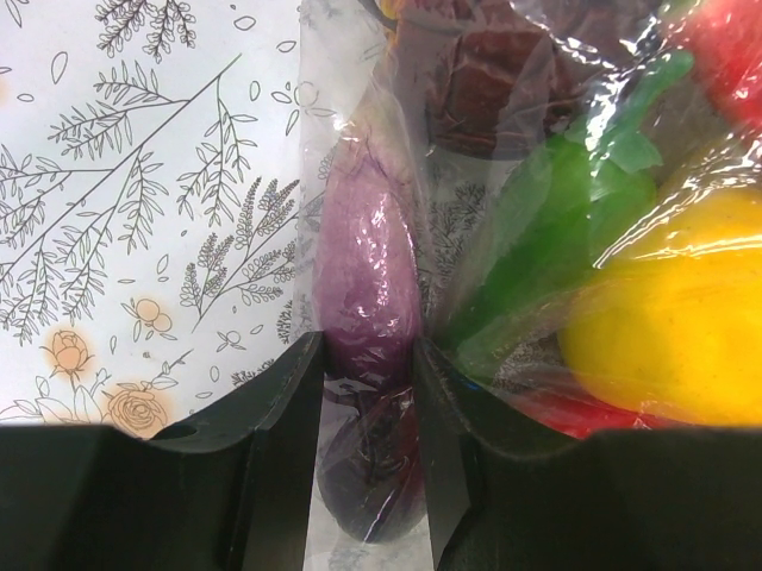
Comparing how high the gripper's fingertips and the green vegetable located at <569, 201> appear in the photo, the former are lower.
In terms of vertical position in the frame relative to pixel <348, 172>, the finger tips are further down.
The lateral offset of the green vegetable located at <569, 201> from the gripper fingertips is 5 centimetres right.
